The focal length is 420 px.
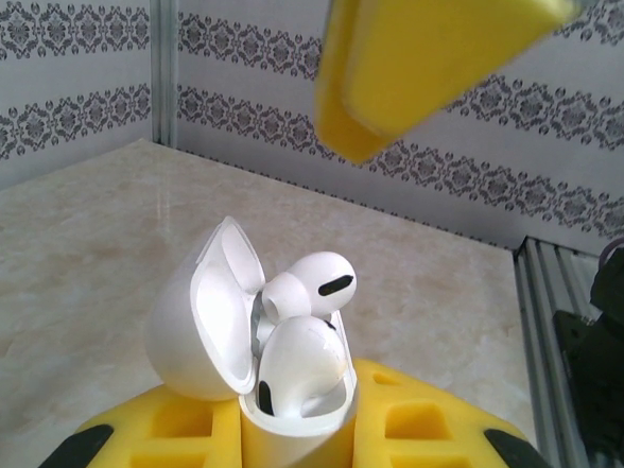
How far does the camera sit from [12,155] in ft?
1.900

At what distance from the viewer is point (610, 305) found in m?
0.392

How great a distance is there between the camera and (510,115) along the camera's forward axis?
65.0cm

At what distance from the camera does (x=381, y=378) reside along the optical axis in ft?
0.260

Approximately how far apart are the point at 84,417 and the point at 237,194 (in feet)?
1.391

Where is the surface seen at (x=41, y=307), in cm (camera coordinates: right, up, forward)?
(-26.5, -7.2, 39.5)

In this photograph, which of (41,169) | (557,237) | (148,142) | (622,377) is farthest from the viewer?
(148,142)

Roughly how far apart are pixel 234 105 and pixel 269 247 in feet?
1.237

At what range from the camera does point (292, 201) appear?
2.265 ft

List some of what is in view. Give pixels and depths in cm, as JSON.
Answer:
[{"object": "open white pill-shaped charging case", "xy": [201, 328], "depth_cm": 6.1}]

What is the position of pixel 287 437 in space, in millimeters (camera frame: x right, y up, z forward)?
(-4, -31, 64)

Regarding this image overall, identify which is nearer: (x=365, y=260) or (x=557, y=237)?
(x=365, y=260)

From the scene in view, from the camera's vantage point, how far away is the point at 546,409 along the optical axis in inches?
16.03

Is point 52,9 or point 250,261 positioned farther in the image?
point 52,9

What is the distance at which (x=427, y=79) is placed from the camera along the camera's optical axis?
80mm

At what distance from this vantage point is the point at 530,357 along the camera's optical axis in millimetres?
465

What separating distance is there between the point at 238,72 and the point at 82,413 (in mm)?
638

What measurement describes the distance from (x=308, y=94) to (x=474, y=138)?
293 millimetres
